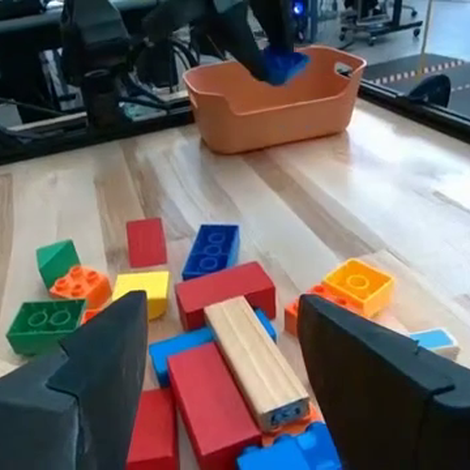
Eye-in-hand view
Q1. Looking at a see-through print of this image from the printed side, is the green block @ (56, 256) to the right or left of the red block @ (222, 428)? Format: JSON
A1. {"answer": "left"}

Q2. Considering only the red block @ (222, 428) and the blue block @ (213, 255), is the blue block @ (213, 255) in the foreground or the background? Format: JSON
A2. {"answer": "the background"}

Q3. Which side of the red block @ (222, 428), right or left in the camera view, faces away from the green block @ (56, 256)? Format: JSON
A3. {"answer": "right"}

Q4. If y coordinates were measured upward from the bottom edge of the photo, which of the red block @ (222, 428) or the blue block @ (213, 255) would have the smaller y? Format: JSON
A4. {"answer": "the red block"}

